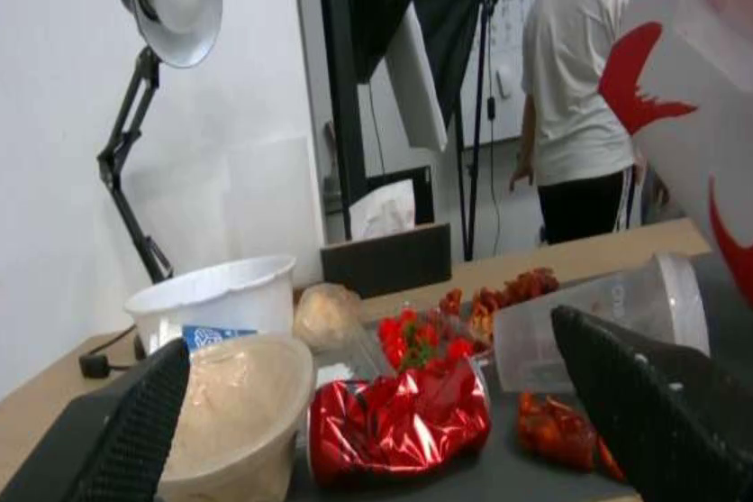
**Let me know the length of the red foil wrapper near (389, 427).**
12.7 centimetres

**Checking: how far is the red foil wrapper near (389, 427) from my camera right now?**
32.4 centimetres

